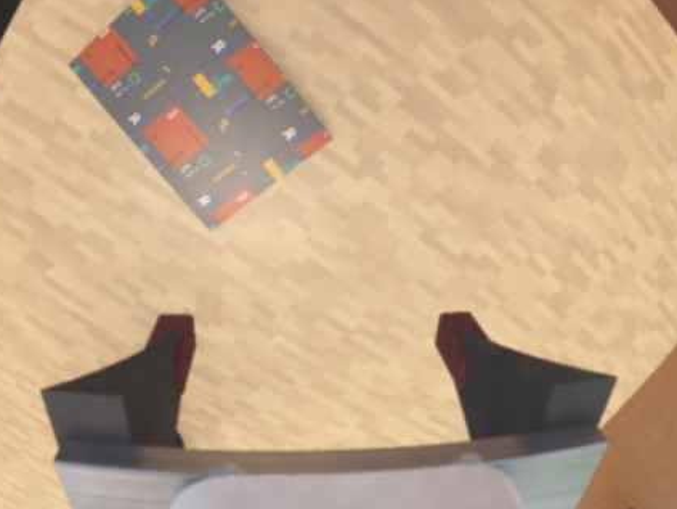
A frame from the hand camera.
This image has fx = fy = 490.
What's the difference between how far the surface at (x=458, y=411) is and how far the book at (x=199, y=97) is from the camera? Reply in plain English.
It's 151mm deeper.
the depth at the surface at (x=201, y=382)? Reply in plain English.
Its depth is about 432mm.
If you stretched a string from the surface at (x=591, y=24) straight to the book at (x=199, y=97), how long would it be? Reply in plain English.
324mm
